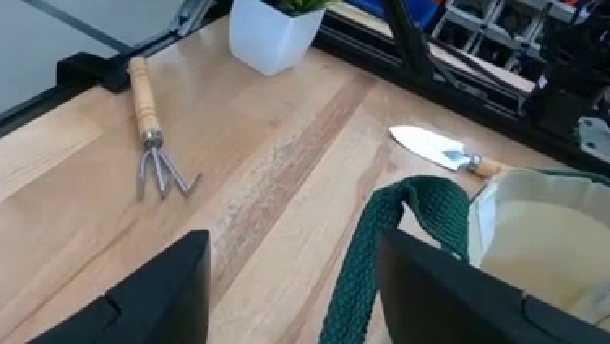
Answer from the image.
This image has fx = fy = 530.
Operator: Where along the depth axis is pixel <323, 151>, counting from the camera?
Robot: ~17 inches
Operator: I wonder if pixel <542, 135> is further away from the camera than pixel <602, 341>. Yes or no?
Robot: yes
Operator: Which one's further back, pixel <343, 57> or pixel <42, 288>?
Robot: pixel <343, 57>
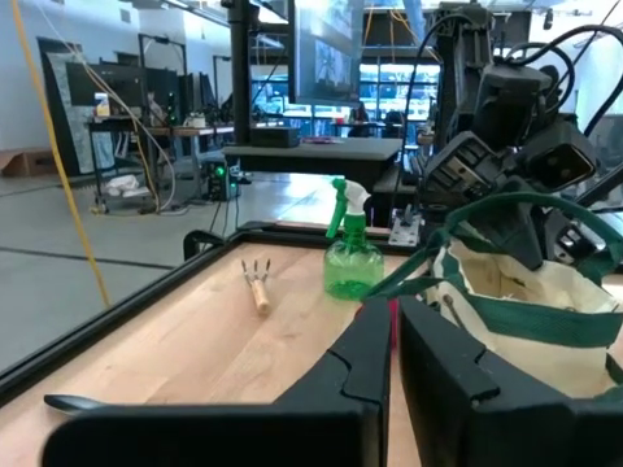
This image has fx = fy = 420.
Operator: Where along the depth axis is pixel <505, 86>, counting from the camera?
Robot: ~15 inches
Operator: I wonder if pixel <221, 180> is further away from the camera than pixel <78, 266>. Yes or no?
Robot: yes
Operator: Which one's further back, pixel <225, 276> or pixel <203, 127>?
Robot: pixel <203, 127>
